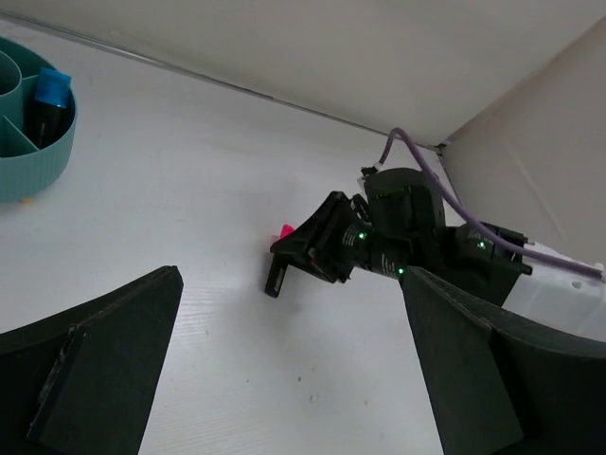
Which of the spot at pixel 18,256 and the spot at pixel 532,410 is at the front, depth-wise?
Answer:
The spot at pixel 532,410
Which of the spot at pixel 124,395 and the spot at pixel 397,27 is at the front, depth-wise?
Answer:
The spot at pixel 124,395
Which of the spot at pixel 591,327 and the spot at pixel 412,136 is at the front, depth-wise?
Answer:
The spot at pixel 591,327
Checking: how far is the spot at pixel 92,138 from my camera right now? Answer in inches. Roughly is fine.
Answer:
18 in
